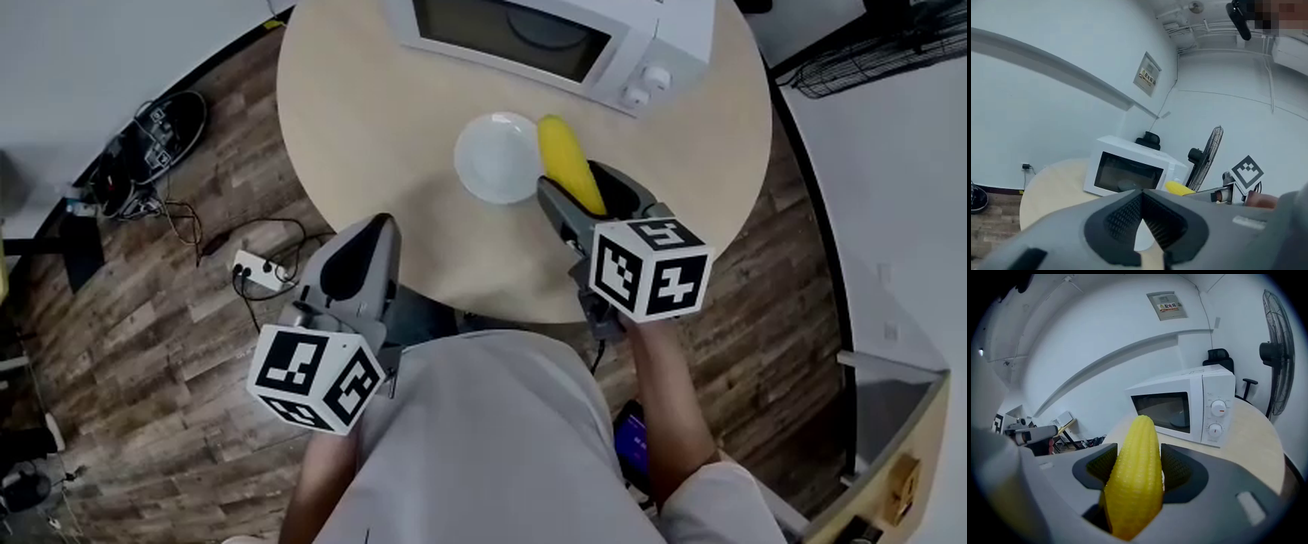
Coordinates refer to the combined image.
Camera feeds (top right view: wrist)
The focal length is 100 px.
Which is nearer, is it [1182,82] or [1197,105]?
[1197,105]

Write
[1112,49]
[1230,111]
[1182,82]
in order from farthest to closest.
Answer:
[1182,82]
[1230,111]
[1112,49]

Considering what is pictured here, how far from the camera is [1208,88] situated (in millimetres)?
1497

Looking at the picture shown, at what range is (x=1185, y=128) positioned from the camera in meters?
1.634

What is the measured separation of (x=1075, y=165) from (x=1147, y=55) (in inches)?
65.78

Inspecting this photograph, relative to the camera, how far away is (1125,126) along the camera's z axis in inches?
58.18

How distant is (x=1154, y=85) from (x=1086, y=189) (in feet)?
5.614

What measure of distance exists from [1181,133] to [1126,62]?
1.343 meters

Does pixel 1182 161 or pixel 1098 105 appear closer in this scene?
pixel 1098 105

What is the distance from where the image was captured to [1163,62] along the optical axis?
1.600 metres

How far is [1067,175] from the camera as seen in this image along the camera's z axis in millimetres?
449

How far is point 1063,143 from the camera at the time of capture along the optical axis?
976 millimetres

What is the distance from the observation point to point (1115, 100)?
1.329 meters

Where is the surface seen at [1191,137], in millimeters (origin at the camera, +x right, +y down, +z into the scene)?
(836, 42, 1540)

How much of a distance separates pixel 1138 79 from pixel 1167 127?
0.972 m

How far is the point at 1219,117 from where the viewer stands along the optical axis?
132.9cm

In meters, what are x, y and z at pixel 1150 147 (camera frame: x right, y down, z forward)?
(0.182, 0.209, 1.693)
